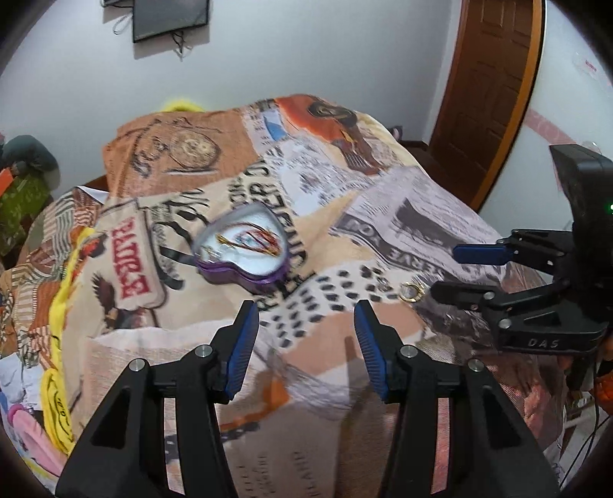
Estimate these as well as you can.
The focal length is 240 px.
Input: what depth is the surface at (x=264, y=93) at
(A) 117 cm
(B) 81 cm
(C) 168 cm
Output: A
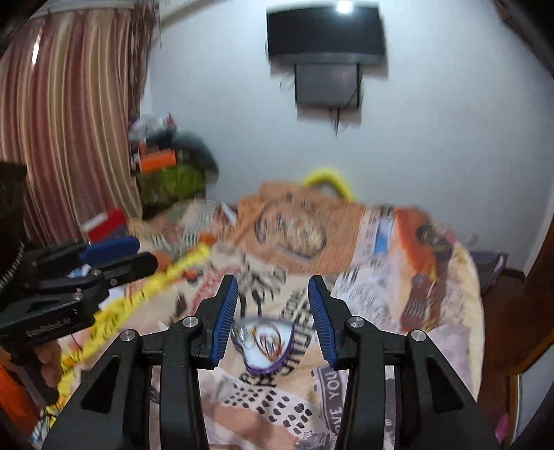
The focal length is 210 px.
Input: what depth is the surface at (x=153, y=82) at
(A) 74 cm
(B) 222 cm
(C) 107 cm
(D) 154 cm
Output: D
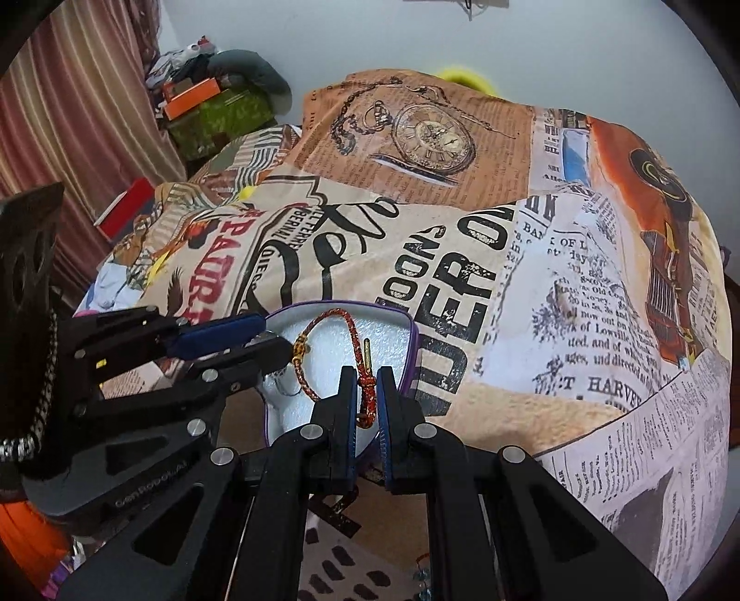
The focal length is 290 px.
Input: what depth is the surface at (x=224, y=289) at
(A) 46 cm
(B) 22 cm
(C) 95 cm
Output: B
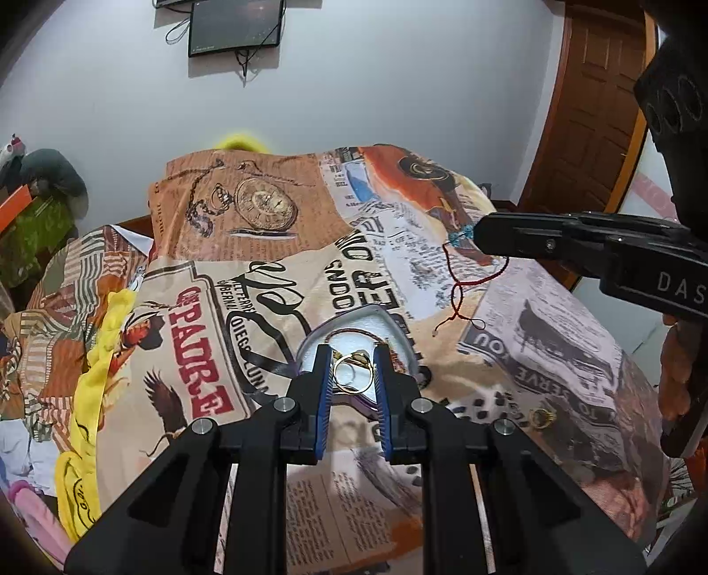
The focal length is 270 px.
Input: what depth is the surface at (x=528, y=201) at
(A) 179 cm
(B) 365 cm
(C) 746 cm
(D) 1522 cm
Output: A
